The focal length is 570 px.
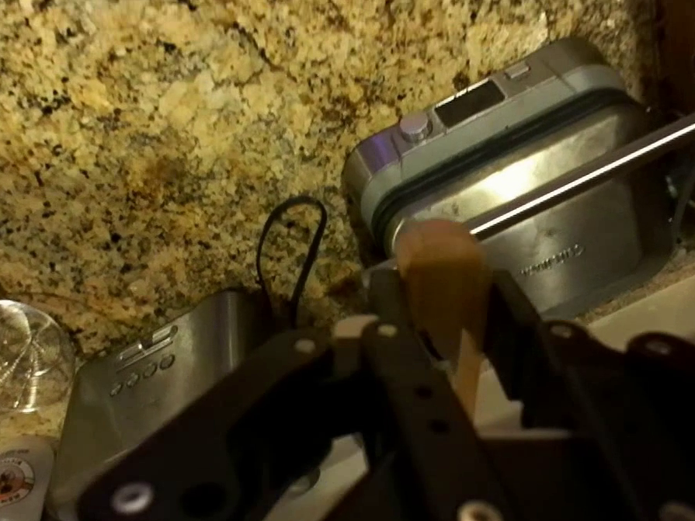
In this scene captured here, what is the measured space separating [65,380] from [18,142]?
0.324 m

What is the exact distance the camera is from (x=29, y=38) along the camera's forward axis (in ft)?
1.668

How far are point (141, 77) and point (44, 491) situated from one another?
0.564 meters

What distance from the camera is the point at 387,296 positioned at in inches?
5.94

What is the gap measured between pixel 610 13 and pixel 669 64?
9.2 centimetres

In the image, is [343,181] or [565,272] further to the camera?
[343,181]

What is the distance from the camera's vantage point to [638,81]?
65.7 cm

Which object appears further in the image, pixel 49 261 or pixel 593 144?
pixel 49 261

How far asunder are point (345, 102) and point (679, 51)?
355mm

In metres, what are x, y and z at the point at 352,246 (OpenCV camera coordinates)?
(0.007, -0.017, 0.711)

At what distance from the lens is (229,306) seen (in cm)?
68.6

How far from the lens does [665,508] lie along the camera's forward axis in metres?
0.071

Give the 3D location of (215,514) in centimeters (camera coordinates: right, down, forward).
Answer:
(-1.9, 3.8, 8.4)

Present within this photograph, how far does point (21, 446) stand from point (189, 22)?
61.5 centimetres

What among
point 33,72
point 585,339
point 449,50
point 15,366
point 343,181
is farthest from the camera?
point 15,366

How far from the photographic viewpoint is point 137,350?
685mm

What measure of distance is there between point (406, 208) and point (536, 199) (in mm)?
127

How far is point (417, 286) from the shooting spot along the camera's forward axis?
0.533 ft

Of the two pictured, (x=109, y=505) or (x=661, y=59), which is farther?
(x=661, y=59)

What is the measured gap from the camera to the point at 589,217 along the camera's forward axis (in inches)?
21.84

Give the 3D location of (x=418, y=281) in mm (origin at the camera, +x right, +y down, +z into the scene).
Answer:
(20, 6, 162)

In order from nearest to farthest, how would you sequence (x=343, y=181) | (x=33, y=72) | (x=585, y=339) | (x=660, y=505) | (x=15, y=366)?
(x=660, y=505) < (x=585, y=339) < (x=33, y=72) < (x=343, y=181) < (x=15, y=366)

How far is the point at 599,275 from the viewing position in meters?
0.613
